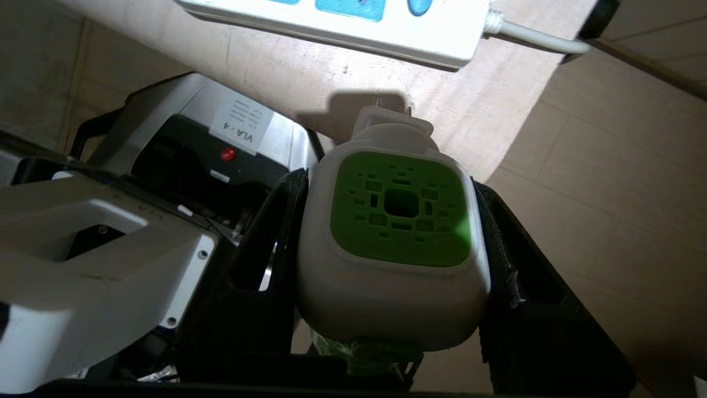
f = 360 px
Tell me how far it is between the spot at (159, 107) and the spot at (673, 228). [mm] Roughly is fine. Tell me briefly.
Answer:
Roughly 1421 millimeters.
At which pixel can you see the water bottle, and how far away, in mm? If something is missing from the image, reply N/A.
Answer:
N/A
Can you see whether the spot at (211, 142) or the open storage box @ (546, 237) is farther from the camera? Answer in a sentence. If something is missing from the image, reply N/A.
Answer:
N/A
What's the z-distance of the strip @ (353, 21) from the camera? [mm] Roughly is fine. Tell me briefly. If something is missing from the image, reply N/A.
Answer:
Around 196 millimeters.
